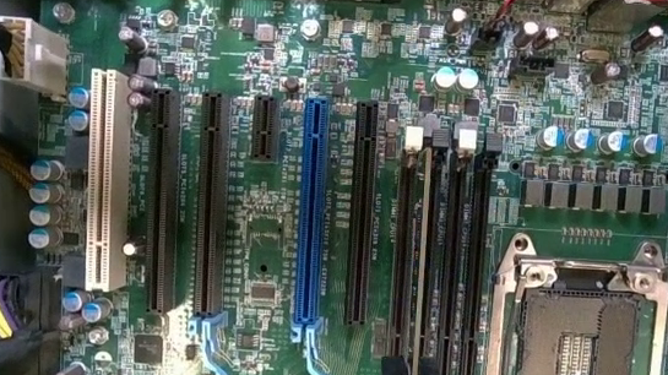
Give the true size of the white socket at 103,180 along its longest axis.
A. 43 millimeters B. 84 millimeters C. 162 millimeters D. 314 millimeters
B

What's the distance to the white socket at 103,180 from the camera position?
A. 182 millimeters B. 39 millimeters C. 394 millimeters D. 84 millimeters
A

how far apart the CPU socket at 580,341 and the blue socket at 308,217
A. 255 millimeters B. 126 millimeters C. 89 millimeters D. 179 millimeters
B

